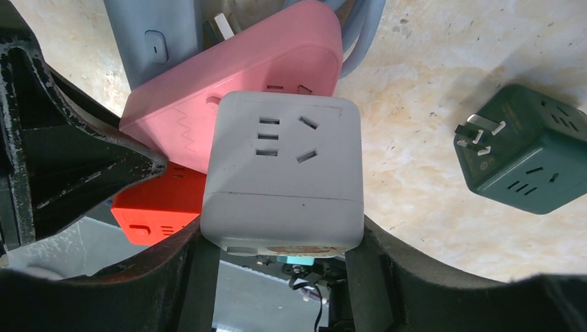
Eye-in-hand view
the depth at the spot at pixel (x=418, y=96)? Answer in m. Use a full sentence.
In camera coordinates, the spot at pixel (x=418, y=96) has a depth of 0.207 m.
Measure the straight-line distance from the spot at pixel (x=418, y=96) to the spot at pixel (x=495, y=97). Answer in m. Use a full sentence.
The straight-line distance between the spot at pixel (x=418, y=96) and the spot at pixel (x=495, y=97) is 0.048 m.
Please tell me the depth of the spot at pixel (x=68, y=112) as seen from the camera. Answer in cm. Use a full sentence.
In camera coordinates, the spot at pixel (x=68, y=112) has a depth of 10.6 cm.
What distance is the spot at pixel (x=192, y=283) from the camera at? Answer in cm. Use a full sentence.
In this image, the depth of the spot at pixel (x=192, y=283) is roughly 8.7 cm.
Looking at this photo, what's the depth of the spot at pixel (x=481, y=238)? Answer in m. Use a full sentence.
The distance between the lens and the spot at pixel (x=481, y=238) is 0.323 m.
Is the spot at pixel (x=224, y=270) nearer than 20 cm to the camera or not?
No.
